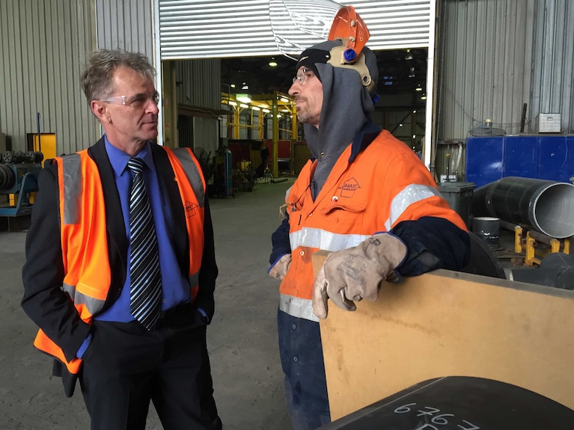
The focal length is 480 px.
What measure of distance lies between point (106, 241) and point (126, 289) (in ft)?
0.55

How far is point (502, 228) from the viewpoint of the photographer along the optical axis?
25.8 feet

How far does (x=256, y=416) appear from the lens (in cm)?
269

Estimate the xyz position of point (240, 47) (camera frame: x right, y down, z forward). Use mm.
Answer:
(-804, -2913, 8402)

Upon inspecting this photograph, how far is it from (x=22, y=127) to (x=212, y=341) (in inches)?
439

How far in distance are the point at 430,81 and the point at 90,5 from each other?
843 centimetres

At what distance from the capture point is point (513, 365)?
0.85 m

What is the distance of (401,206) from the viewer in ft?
4.14

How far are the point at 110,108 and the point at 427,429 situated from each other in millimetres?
1368

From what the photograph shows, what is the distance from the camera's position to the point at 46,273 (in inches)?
60.5

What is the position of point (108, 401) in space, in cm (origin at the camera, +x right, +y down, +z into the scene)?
(-57, 60, 156)

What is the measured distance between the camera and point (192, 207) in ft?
5.73

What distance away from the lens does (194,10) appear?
27.6 feet

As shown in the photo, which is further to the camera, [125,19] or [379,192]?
[125,19]

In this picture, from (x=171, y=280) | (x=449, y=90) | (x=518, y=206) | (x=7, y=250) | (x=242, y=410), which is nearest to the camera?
(x=171, y=280)

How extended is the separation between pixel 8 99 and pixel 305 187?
43.2ft

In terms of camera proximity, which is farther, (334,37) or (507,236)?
(507,236)

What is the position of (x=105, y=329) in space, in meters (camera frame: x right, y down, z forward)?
(-0.58, 0.37, 1.56)

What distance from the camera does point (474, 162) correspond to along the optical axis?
26.5 ft

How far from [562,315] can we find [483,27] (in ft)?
30.9

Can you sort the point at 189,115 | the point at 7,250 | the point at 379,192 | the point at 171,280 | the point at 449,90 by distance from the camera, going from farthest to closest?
the point at 189,115 > the point at 449,90 > the point at 7,250 > the point at 171,280 > the point at 379,192

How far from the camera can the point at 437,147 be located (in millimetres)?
9362

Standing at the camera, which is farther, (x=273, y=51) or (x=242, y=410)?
(x=273, y=51)
